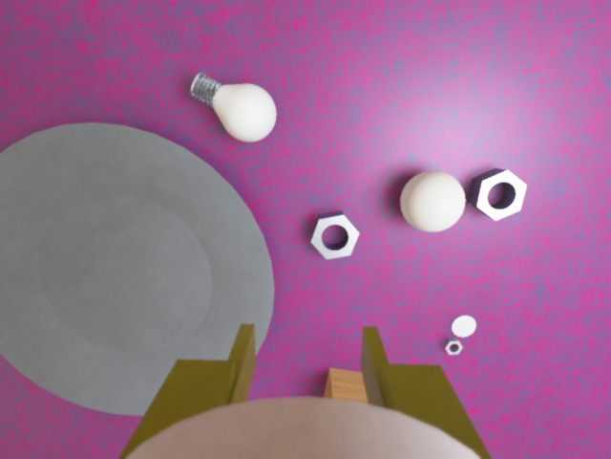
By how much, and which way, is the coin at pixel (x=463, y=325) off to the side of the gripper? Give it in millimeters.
131 mm right
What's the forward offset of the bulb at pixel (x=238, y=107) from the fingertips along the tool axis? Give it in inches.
about 5.1 in
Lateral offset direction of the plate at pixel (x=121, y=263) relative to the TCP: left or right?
left
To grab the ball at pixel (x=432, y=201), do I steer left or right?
right
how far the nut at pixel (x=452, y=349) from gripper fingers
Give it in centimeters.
about 23.7 cm
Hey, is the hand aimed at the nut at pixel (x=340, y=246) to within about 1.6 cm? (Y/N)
N
